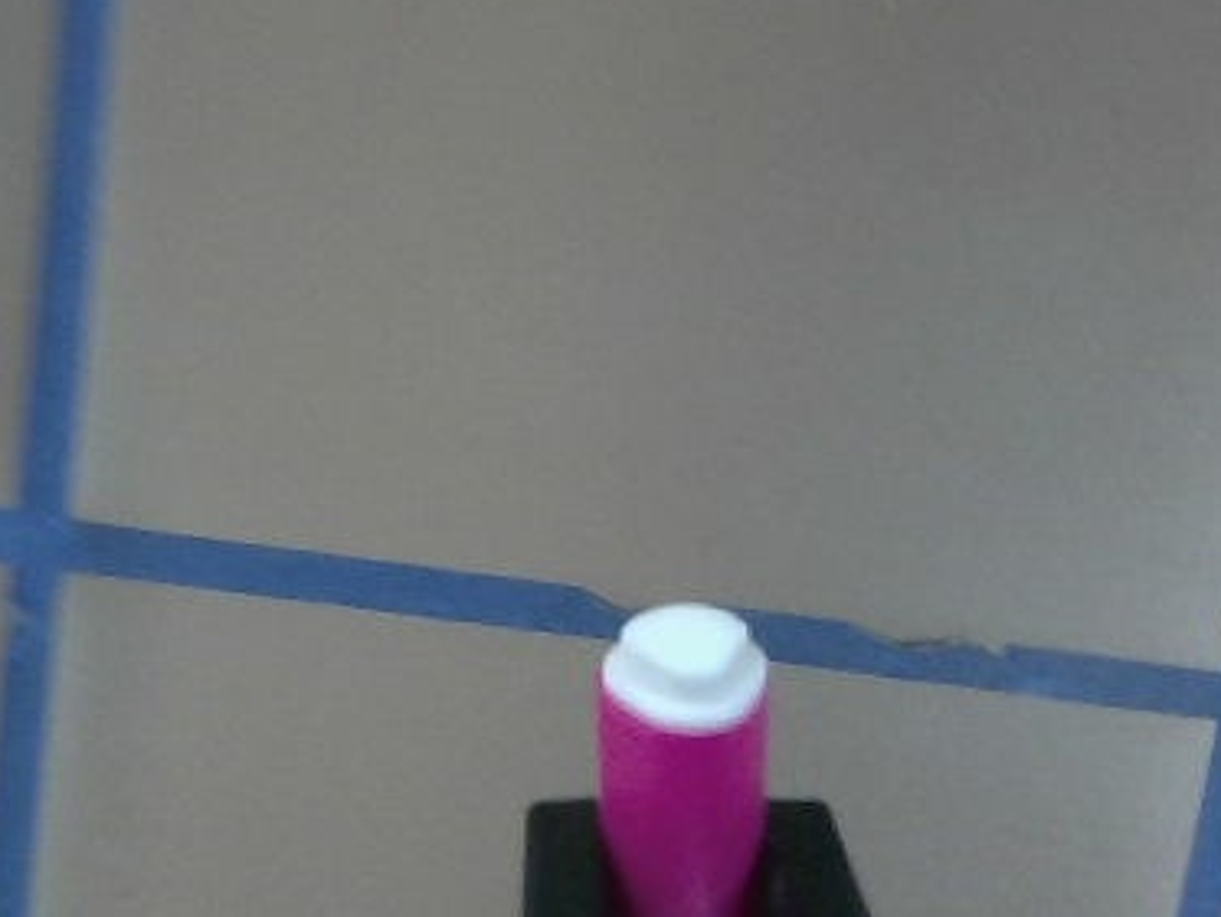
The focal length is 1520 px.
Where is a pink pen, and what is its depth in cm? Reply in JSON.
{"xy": [679, 715], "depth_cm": 13.2}
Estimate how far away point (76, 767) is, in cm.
29.2
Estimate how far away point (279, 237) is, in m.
0.28
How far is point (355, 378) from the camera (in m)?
0.28
